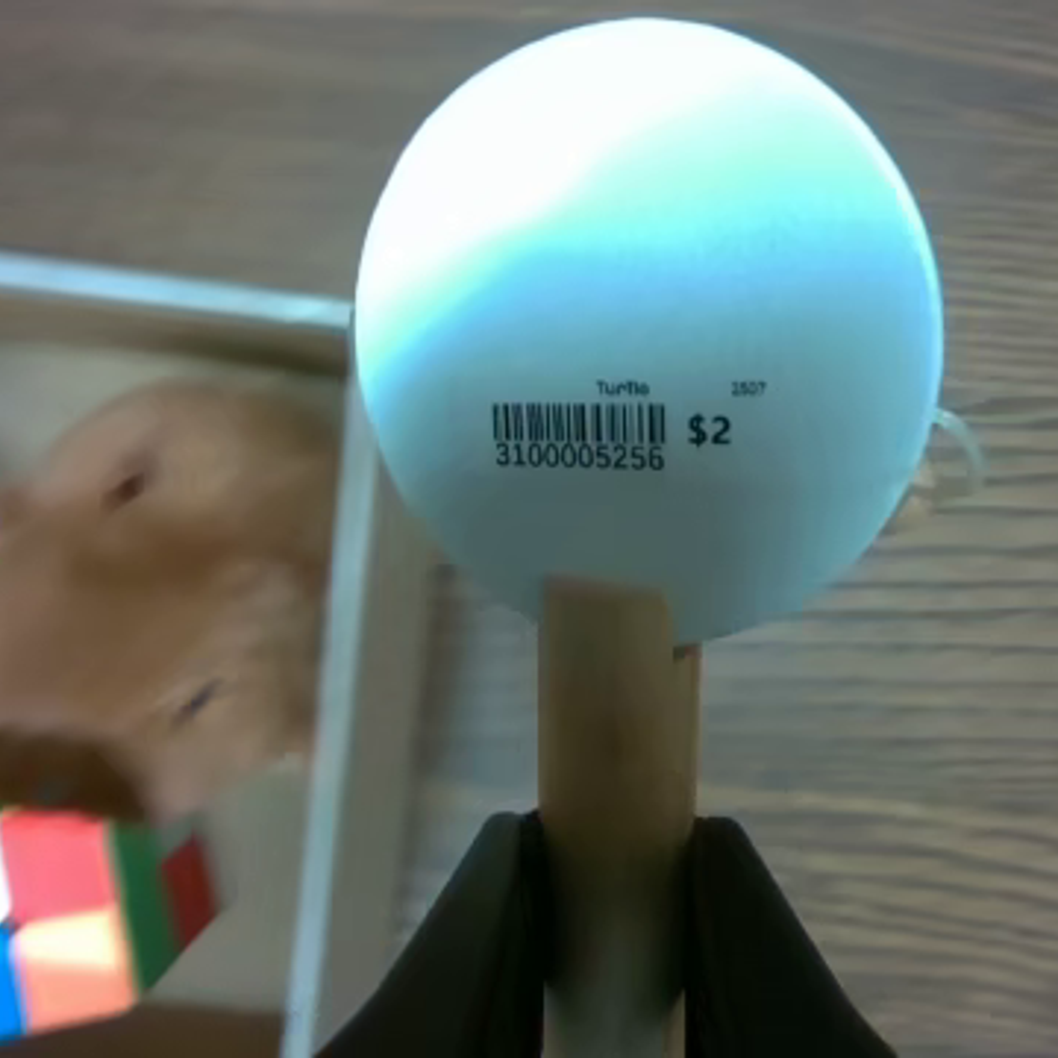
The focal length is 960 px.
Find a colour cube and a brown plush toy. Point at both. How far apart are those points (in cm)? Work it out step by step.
Colour cube: at (48, 900), depth ≈ 21.8 cm
Brown plush toy: at (127, 656), depth ≈ 16.4 cm
Difference across the image ≈ 7.9 cm
Depth difference = 21.8 − 16.4 = 5.4 cm
Straight-line distance = √(difference across the image² + depth difference²) = √(7.9² + 5.4²) = 9.6 cm
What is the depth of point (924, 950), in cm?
27.7
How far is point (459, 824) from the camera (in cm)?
27.3
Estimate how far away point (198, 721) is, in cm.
16.9
